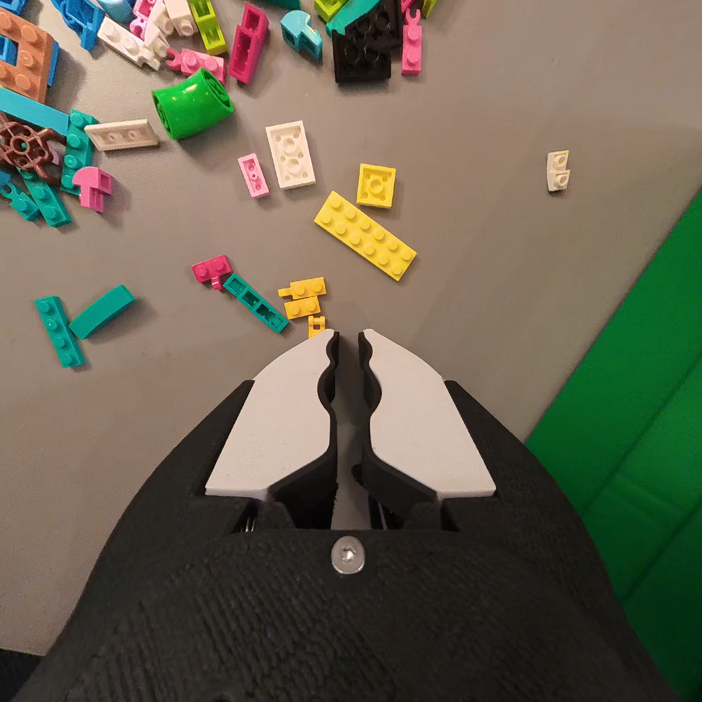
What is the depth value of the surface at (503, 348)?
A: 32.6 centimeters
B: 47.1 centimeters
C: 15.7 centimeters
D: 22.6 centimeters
C: 15.7 centimeters

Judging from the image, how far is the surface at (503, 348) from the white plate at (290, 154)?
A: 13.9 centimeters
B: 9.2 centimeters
A: 13.9 centimeters

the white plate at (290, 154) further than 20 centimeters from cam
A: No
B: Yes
A: No

